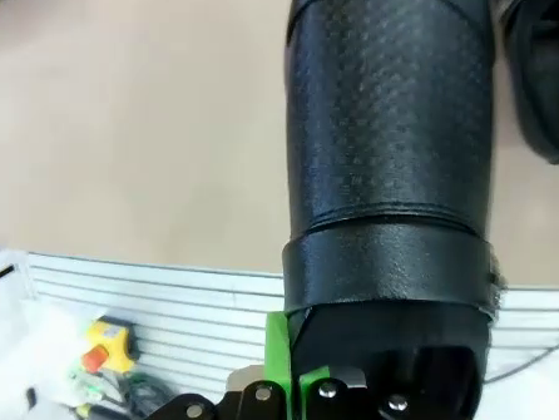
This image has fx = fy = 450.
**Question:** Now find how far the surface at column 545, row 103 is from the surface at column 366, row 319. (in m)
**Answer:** 0.226 m

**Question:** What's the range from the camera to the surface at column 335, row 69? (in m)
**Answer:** It's about 0.137 m away.

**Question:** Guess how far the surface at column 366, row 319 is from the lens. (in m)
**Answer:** Around 0.124 m.

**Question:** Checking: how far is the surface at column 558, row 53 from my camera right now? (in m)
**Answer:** 0.261 m from the camera.

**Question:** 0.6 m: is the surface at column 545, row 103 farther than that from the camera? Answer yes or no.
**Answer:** No

